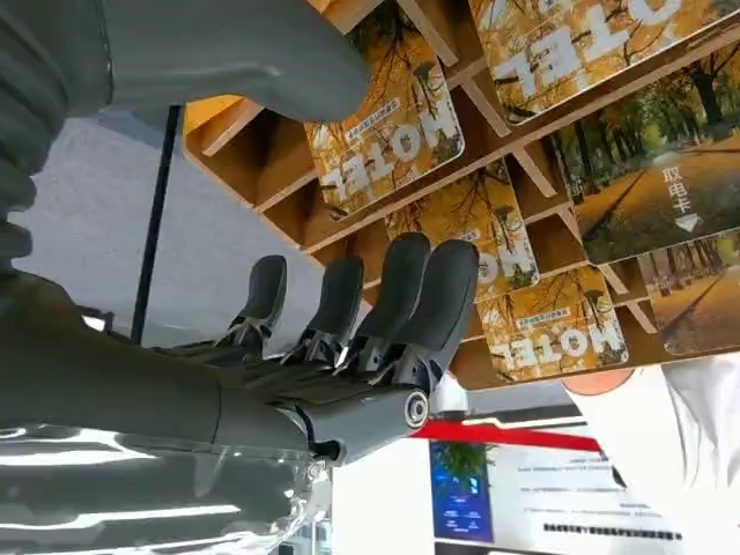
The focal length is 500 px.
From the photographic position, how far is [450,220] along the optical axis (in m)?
0.17

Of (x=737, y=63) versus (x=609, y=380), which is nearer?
(x=737, y=63)

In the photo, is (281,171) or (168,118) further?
(168,118)

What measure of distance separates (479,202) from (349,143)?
4.7cm

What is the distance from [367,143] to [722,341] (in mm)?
126

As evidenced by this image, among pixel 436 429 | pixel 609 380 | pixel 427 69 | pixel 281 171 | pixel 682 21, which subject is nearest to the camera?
pixel 682 21

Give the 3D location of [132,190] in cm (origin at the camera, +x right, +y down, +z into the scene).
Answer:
(-68.9, -25.3, 144.2)

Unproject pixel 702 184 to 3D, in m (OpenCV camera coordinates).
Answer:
(0.083, -0.023, 0.125)

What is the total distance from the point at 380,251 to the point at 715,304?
116mm

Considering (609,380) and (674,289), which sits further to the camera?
(609,380)

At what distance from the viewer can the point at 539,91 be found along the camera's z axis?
11.3 cm

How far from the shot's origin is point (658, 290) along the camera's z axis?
167mm

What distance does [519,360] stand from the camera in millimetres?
201

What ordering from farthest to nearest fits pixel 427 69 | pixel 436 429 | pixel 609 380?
pixel 436 429
pixel 609 380
pixel 427 69

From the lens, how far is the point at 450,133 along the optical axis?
13.1 centimetres

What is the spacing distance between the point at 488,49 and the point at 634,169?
0.172ft

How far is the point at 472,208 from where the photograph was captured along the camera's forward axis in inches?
6.65

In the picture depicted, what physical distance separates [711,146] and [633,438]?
569 mm

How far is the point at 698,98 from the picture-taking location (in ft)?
0.41

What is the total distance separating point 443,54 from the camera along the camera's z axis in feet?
0.41

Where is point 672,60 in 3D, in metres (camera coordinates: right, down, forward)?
(0.067, -0.048, 0.110)

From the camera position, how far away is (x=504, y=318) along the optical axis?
20.4cm
